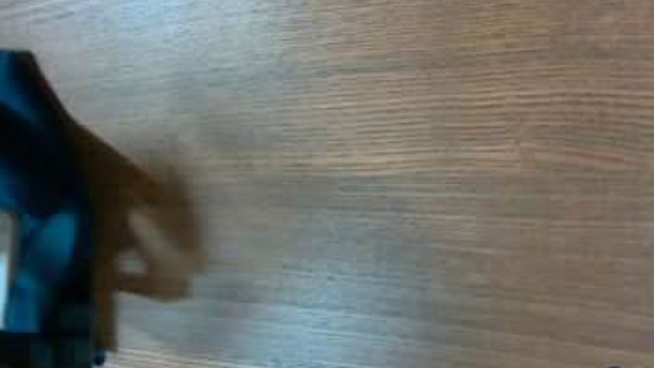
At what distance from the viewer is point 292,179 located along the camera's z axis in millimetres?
322

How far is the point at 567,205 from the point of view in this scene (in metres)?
0.274

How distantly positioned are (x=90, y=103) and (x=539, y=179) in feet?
0.831

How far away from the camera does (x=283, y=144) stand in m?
0.316

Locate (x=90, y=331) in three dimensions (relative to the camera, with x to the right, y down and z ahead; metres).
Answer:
(-0.139, 0.087, 0.352)

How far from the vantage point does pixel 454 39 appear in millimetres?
265

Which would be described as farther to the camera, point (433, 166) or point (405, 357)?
point (405, 357)

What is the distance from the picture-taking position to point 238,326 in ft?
1.238

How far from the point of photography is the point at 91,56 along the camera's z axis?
0.340m

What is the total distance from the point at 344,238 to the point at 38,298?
0.178 meters

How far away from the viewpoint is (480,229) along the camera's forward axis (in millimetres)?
294

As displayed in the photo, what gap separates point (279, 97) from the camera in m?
0.307

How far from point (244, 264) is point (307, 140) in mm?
93

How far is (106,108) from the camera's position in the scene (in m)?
0.350

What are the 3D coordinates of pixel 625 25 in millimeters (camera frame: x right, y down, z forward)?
(119, -63, 239)

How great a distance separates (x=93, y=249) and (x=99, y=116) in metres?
0.096

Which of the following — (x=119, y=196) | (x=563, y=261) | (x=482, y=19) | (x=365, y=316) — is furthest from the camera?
(x=119, y=196)

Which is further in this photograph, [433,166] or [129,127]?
[129,127]

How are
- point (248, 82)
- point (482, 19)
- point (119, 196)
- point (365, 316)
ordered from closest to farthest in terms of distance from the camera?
point (482, 19)
point (248, 82)
point (365, 316)
point (119, 196)

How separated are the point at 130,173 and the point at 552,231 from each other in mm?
239

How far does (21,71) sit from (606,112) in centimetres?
32.3

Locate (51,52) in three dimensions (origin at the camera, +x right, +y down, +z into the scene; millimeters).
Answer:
(-162, -77, 350)

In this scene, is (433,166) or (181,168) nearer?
(433,166)
